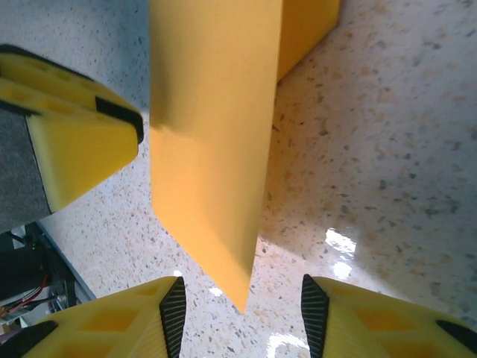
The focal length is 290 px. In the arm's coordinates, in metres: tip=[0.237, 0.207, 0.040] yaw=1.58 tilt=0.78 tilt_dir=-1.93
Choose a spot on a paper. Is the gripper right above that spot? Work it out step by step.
Paper: at (212, 134)
Going straight down, the gripper lands at: (301, 254)
Error right in the picture ≈ -0.026 m
Error up in the picture ≈ 0.048 m
Picture right, in the arm's axes = (cos(yaw), sin(yaw)) = (cos(1.58), sin(1.58)) = (-0.009, 1.000)
Picture up, in the arm's axes = (-sin(yaw), cos(yaw)) = (-1.000, -0.009)
Move = error right × picture right + error up × picture up = -0.026 × (-0.009, 1.000) + 0.048 × (-1.000, -0.009) = (-0.048, -0.026) m
Goal = tip + move = (0.237, 0.207) + (-0.048, -0.026) = (0.189, 0.181) m
Distance to move = √((-0.048)² + (-0.026)²) = 0.055 m
Lined up (within 0.02 m)? 0.055 ≥ 0.02, so no
